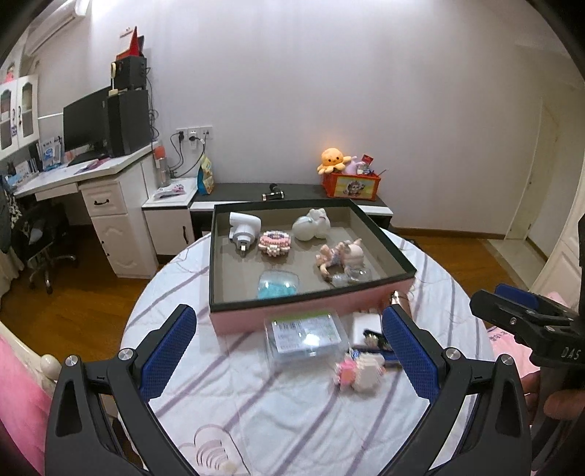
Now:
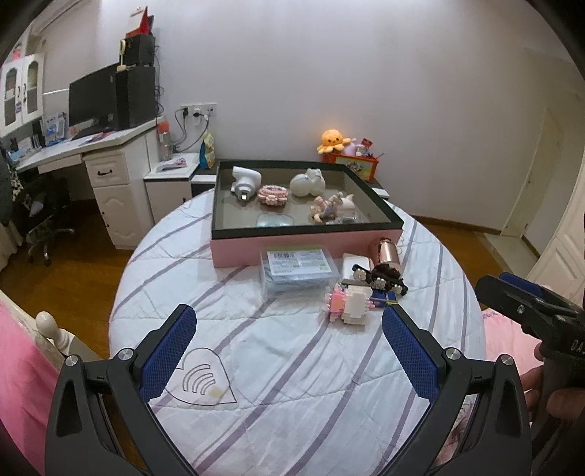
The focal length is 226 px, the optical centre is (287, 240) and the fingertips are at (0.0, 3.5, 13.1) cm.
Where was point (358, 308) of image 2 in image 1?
[370, 379]
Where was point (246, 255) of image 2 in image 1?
[249, 324]
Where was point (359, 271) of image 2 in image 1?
[371, 337]
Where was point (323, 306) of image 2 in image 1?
[333, 374]
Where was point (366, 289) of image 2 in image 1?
[378, 358]
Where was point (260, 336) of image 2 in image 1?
[269, 412]
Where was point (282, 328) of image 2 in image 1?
[291, 402]
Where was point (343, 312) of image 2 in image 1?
[354, 383]
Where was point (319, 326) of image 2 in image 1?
[329, 396]
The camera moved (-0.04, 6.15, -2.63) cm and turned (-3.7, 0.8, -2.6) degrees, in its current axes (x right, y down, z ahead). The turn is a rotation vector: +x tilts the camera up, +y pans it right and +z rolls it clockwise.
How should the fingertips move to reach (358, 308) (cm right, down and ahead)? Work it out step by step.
Match in image 1: (370, 379)
Lens distortion: too large to triangulate
Estimated depth ≈ 22.7 cm
Right of the camera ≈ 7.7 cm
Down from the camera ≈ 7.3 cm
From the fingertips = (right, down, depth) - fingertips = (7.7, 7.3, 22.7) - (0.0, 3.5, 13.1) = (7.7, 3.8, 9.6) cm
If I closed now, would that point be between the fingertips? no
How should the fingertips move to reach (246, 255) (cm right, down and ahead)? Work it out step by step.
Match in image 1: (249, 324)
Lens distortion: too large to triangulate
Estimated depth ≈ 28.1 cm
Right of the camera = (x - centre x) · depth / focal length = (246 - 287) · 28.1 / 226 = -5.1 cm
Down from the camera = (y - centre y) · depth / focal length = (255 - 240) · 28.1 / 226 = 1.9 cm
From the fingertips = (right, down, depth) - fingertips = (-5.1, 1.9, 28.1) - (0.0, 3.5, 13.1) = (-5.1, -1.6, 15.0) cm
If I closed now, would that point be between the fingertips? no
